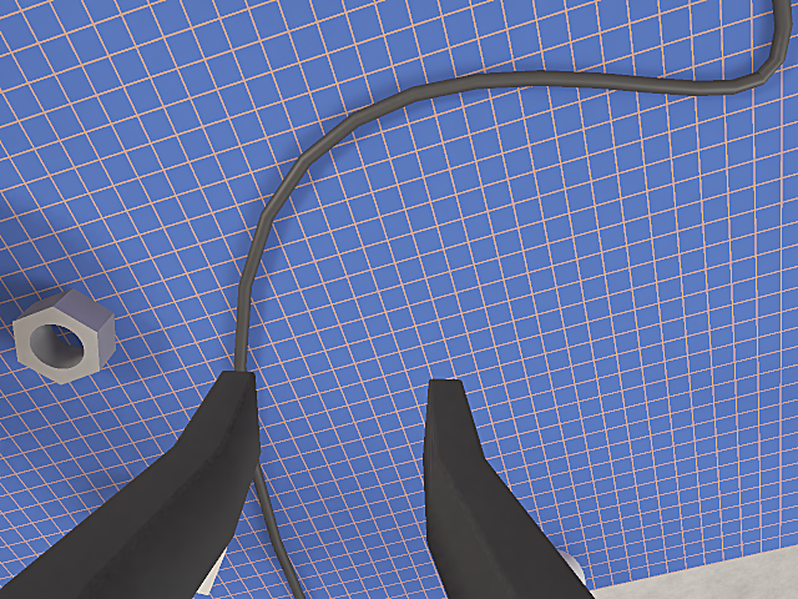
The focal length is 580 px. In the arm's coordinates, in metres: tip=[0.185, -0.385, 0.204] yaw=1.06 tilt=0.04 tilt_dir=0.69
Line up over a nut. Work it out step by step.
Nut: pixel (55, 351)
Going straight down, the gripper lands at: (357, 243)
Gap right in the image ≈ -0.126 m
Gap up in the image ≈ -0.049 m
Image right, in the arm's axes = (cos(yaw), sin(yaw)) = (cos(1.06), sin(1.06)) = (0.489, 0.872)
Image up, in the arm's axes = (-sin(yaw), cos(yaw)) = (-0.872, 0.489)
Move = gap right × image right + gap up × image up = -0.126 × (0.489, 0.872) + (-0.049) × (-0.872, 0.489) = (-0.019, -0.134) m
New position = tip + move = (0.185, -0.385) + (-0.019, -0.134) = (0.166, -0.519) m
Distance to move = √((-0.019)² + (-0.134)²) = 0.135 m
Lined up before the move (within 0.02 m)? 0.135 ≥ 0.02, so no
